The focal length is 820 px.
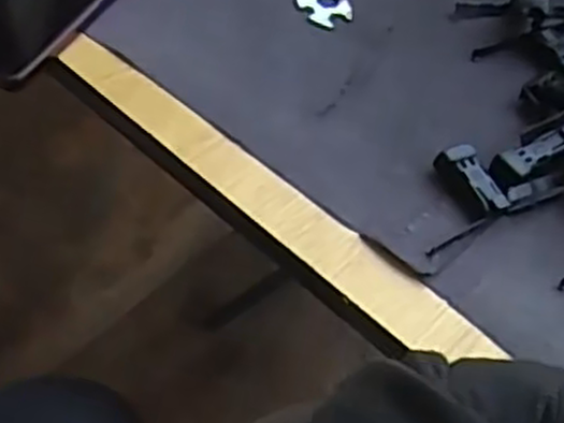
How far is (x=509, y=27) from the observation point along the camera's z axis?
1.685 ft

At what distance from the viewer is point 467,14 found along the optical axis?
1.716 feet

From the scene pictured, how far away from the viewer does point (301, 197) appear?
43.1cm

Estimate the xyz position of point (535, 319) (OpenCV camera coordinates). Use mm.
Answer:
(122, 52, 389)

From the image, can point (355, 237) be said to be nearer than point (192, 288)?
Yes

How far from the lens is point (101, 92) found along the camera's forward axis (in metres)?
0.48

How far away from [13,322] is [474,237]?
0.55m

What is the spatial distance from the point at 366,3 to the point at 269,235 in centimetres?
18.6

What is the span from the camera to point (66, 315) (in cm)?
87.3

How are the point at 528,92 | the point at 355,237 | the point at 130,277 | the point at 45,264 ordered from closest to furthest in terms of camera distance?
1. the point at 355,237
2. the point at 528,92
3. the point at 45,264
4. the point at 130,277

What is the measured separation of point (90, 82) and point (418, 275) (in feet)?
0.72

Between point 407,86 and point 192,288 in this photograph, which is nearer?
point 407,86

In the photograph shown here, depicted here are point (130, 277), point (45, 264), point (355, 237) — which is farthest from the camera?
point (130, 277)

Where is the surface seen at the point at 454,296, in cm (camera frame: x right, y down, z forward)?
(8.4, 4.2, 39.6)

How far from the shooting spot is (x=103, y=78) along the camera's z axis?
0.48 m

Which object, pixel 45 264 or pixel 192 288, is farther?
pixel 192 288

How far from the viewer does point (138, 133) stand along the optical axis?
46.0 centimetres

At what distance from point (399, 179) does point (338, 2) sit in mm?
143

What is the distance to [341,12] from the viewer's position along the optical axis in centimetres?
51.9

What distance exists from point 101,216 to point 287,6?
0.38 metres

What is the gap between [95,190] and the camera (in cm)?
79.9

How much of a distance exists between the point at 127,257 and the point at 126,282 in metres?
0.04

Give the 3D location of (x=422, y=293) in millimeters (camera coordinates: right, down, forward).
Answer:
(69, 40, 396)
